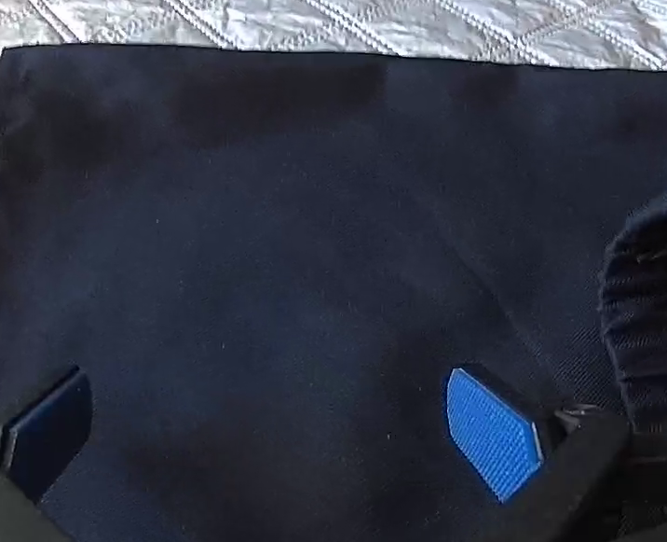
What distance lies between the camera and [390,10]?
0.859 ft

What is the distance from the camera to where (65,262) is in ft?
0.563

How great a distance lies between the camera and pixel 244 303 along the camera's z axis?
0.556ft

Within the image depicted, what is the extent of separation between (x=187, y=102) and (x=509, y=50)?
0.410 feet

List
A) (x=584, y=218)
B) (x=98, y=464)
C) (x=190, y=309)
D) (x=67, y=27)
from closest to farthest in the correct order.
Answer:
(x=98, y=464) < (x=190, y=309) < (x=584, y=218) < (x=67, y=27)

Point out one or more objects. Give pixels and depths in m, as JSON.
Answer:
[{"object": "navy shorts", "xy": [276, 224], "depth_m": 0.183}]

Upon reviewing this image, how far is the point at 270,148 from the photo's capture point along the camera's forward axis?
0.198 m

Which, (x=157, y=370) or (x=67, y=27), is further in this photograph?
(x=67, y=27)

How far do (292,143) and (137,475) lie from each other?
0.345 ft

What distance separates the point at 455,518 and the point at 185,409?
0.064 meters

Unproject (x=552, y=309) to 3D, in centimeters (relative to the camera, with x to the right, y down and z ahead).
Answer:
(5.6, 1.0, 17.3)

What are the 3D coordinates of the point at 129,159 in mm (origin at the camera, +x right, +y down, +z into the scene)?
(-58, -32, 191)

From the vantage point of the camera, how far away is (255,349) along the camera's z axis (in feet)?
0.532

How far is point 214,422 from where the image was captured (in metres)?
0.150

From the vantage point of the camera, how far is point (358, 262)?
0.583 ft

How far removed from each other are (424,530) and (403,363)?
0.040m

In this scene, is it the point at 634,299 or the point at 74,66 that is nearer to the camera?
the point at 634,299

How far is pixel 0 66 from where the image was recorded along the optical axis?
0.211 meters
